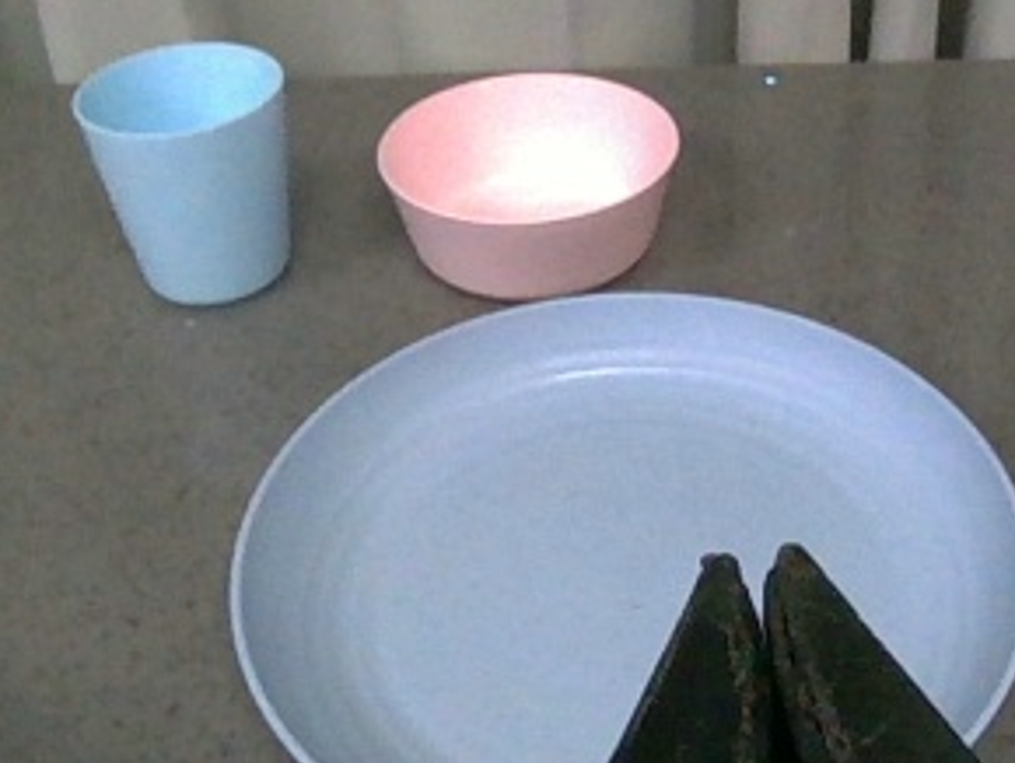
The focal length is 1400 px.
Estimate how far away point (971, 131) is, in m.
0.651
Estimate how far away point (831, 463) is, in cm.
44.4
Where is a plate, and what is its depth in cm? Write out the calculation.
Location: (474, 540)
Opposite edges: (251, 685), (986, 444)
Size in the image = √((986 - 251)² + (685 - 444)²) = 774 px
Physical size ≈ 21.9 cm
Depth = focal length × physical size / size in the image = 1400 × 21.9 / 774 = 39.6 cm
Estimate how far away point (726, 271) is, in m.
0.555
